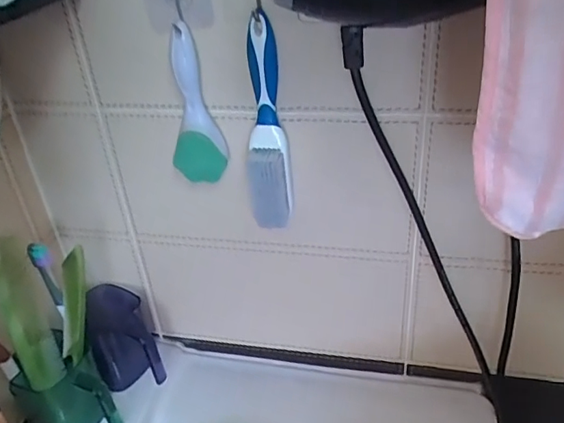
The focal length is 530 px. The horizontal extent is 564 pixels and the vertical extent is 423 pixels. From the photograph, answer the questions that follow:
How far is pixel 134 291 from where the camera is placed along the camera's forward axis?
0.632 meters

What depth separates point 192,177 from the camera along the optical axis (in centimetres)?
49.3

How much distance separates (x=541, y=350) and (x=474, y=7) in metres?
0.393

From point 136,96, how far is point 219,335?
309 mm

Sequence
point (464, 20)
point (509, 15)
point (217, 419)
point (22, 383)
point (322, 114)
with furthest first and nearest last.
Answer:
1. point (217, 419)
2. point (22, 383)
3. point (322, 114)
4. point (464, 20)
5. point (509, 15)

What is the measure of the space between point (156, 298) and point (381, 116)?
0.351 m

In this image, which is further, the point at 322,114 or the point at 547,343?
the point at 547,343

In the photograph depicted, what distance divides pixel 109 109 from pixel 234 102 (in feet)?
0.416

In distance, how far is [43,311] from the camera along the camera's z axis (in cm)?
55.6

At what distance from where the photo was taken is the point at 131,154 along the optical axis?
1.709 feet

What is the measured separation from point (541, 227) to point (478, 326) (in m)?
0.302

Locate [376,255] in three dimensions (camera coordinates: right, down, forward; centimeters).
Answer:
(9.4, 4.4, 52.7)

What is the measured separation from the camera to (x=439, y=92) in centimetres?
42.0

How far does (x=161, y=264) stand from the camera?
0.597m

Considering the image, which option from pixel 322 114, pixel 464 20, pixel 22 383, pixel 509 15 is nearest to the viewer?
pixel 509 15

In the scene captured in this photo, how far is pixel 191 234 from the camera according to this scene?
1.854 ft

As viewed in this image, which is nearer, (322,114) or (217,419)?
(322,114)

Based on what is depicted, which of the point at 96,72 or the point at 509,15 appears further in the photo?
the point at 96,72

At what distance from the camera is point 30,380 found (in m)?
0.534

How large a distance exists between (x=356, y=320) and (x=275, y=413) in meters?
0.142

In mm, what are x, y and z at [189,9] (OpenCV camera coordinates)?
(-76, -165, 429)

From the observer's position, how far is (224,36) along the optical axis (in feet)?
1.422

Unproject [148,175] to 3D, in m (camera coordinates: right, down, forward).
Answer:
(-0.135, -0.036, 0.532)
